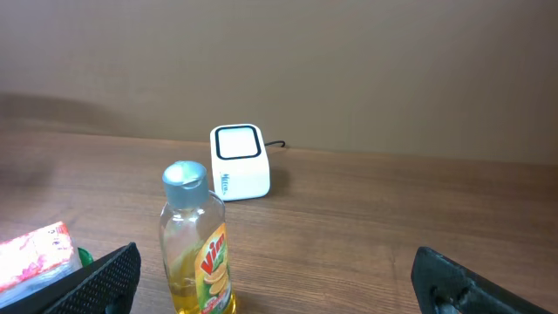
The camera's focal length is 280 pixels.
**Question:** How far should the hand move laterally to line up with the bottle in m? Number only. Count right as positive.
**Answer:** -0.062

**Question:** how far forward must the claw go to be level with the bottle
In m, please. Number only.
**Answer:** 0.093

